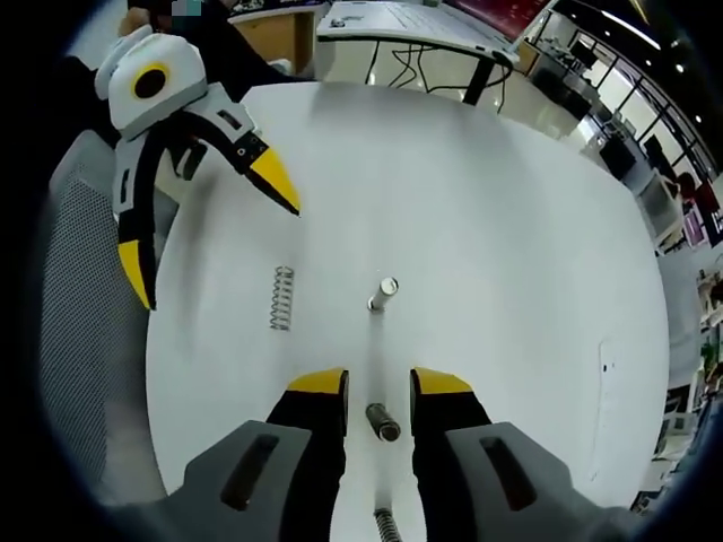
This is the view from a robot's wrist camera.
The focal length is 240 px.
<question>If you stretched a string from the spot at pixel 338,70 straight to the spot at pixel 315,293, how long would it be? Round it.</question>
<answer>230cm</answer>
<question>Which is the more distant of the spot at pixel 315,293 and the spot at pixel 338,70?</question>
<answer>The spot at pixel 338,70</answer>
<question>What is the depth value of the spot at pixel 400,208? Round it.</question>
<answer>24cm</answer>
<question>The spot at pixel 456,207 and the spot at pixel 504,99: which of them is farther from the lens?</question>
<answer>The spot at pixel 504,99</answer>
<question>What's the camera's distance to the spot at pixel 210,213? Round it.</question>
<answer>21cm</answer>
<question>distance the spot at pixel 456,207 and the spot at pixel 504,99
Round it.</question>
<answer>274cm</answer>
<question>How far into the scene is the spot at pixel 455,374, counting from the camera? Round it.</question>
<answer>19cm</answer>
